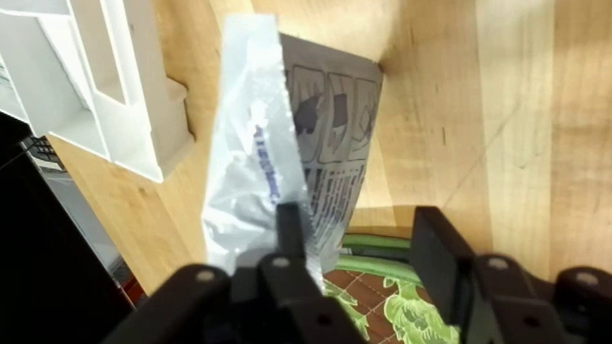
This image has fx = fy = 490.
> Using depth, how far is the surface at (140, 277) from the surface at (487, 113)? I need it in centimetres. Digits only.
44.1
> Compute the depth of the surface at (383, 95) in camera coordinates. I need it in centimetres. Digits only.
24.3
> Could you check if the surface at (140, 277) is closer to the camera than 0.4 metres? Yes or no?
No
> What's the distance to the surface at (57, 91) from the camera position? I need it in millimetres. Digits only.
338
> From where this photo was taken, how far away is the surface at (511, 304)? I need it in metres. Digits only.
0.104
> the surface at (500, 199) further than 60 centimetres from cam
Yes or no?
No
